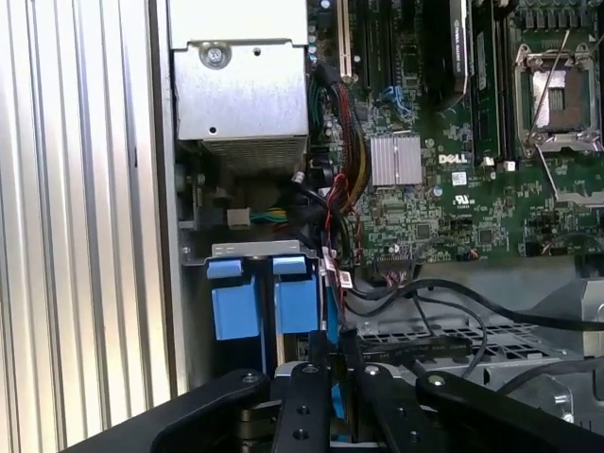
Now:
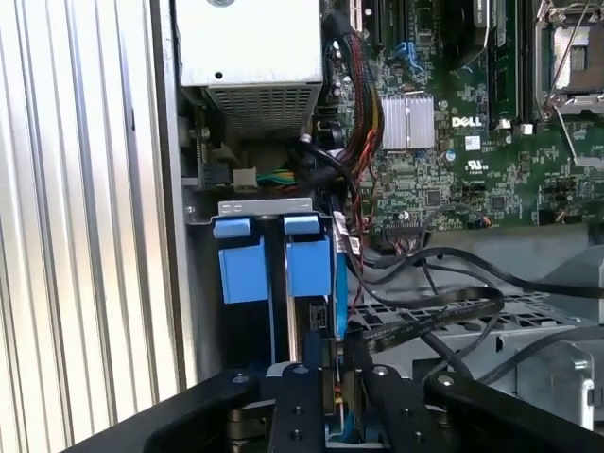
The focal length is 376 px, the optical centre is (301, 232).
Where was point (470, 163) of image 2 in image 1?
[457, 197]
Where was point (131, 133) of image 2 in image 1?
[134, 170]
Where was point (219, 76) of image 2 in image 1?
[213, 130]
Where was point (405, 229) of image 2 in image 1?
[396, 261]
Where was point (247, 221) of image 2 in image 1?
[238, 262]
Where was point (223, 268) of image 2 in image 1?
[216, 306]
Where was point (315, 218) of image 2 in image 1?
[302, 260]
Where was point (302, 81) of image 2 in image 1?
[290, 134]
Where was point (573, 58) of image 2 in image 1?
[551, 99]
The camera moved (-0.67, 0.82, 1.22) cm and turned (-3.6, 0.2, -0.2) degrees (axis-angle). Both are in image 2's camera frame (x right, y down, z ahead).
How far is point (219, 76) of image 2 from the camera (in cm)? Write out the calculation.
Same point in image 1: (213, 130)
Lens distortion: small
With the camera's turn undone = (213, 130) rotated by (3.6, -0.2, 0.2) degrees = (210, 104)
Shift in y = 104 - 76 = 28 px
Pixels from centre = 104 - 232 = -128 px
Depth = (focal length × move down - pixels from centre × move ahead) / shift = (376 × 0.82 - (-128) × 1.22) / 28 = (308.32 - (-156.16)) / 28 = 464.48 / 28 = 16.6 cm
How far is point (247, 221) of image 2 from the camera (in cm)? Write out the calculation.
Same point in image 1: (238, 262)
Lens distortion: small
With the camera's turn undone = (238, 262) rotated by (3.6, -0.2, 0.2) degrees = (237, 238)
Shift in y = 238 - 221 = 17 px
Pixels from centre = 238 - 232 = 6 px
Depth = (focal length × move down - pixels from centre × move ahead) / shift = (376 × 0.82 - 6 × 1.22) / 17 = (308.32 - 7.32) / 17 = 301 / 17 = 17.7 cm
